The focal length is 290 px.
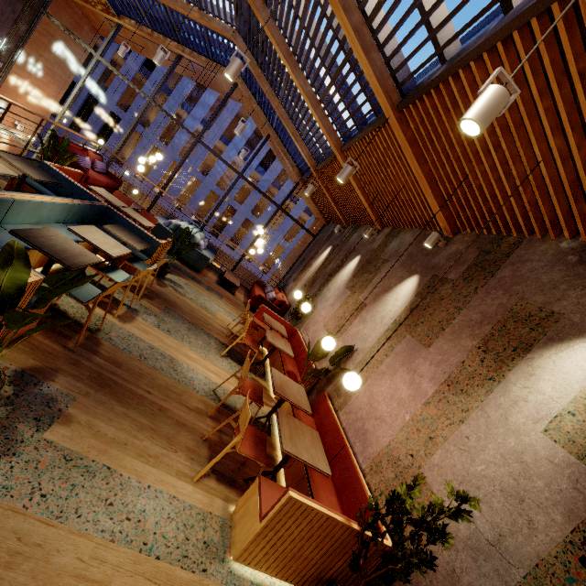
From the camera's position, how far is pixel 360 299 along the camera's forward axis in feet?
19.8

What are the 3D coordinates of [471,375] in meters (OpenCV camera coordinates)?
(1.86, 0.86, 3.06)

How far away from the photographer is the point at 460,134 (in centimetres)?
359

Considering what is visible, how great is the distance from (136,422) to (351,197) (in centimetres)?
723

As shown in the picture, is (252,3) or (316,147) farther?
(316,147)

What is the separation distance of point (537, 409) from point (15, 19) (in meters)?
15.9

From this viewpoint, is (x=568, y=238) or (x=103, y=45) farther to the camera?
(x=103, y=45)

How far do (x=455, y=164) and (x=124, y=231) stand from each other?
5.26 metres

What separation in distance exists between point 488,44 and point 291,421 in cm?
413

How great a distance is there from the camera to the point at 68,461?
2.24 m

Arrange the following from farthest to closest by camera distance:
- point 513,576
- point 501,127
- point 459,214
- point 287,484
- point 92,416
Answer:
point 459,214 > point 287,484 > point 501,127 > point 92,416 > point 513,576

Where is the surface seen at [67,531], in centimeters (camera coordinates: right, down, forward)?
(-146, 154, 189)

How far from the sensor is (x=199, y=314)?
633 cm

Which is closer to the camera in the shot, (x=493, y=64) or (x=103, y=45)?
(x=493, y=64)

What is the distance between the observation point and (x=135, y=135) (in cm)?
2667

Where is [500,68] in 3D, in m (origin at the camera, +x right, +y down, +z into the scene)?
(1.21, -1.31, 1.71)

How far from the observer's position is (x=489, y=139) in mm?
3176

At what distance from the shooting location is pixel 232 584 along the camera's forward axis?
7.47 feet

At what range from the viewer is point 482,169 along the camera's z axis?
358 cm

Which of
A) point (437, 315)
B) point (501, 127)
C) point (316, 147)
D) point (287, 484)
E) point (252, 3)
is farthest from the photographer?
point (316, 147)

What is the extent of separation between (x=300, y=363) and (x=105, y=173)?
9.23 metres

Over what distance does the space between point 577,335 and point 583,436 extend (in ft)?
2.79

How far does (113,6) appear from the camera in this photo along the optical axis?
9.34m
